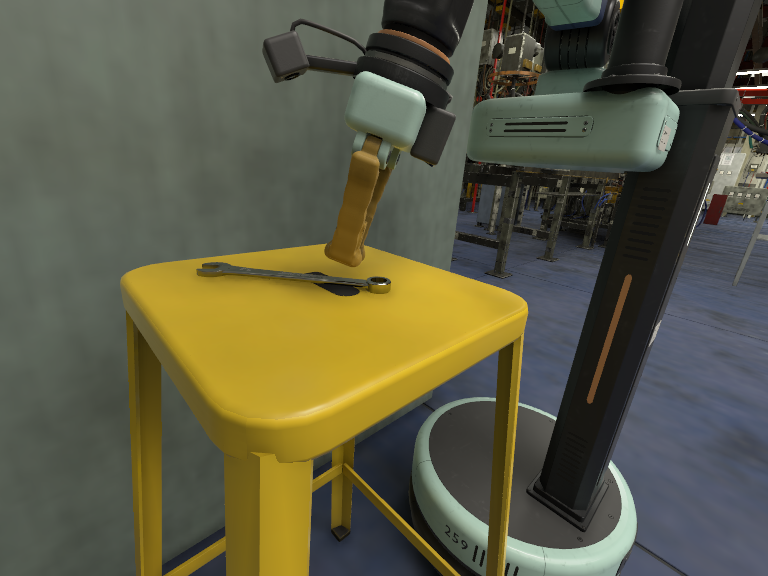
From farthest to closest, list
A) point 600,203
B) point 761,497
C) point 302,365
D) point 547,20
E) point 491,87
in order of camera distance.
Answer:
point 491,87, point 600,203, point 761,497, point 547,20, point 302,365

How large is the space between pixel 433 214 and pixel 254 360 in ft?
2.684

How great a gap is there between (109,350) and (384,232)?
0.559 meters

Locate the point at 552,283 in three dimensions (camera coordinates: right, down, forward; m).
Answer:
(1.265, -0.034, 2.662)

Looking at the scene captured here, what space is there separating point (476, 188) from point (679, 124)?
650.0cm

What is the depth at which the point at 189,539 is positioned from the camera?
704mm

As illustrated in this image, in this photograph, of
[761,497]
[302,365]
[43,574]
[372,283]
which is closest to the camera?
[302,365]

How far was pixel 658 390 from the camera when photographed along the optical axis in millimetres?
1384

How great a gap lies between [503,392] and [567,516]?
0.423 m

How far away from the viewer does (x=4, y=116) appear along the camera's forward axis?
0.383 metres

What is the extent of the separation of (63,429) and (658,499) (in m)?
1.268

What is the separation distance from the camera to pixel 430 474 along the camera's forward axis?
0.680 m

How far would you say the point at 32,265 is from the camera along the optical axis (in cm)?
43.2

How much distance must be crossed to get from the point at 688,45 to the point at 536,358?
4.336 ft

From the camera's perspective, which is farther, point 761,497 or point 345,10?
point 761,497

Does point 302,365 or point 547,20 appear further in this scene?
point 547,20

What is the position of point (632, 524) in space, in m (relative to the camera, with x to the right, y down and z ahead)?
(0.431, 0.410, 0.616)

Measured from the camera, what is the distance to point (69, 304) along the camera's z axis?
467 millimetres

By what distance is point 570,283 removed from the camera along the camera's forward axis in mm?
2698

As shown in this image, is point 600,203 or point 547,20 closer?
point 547,20

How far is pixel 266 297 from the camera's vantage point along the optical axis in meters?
0.273

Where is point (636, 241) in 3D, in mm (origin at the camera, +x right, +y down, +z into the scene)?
(337, -62, 473)

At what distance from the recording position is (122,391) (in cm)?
54.2
